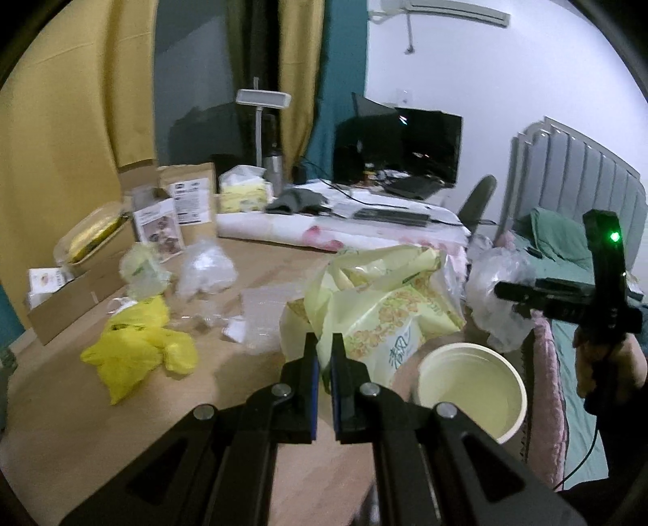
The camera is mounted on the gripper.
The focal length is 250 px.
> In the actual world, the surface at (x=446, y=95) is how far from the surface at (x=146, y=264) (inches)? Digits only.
74.6
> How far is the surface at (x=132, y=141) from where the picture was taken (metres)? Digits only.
0.340
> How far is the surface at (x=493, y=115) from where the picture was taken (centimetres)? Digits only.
111.3
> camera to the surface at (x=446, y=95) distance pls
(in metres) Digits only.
1.206
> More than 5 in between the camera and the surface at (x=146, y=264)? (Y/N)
Y.
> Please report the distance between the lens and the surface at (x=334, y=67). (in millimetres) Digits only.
671
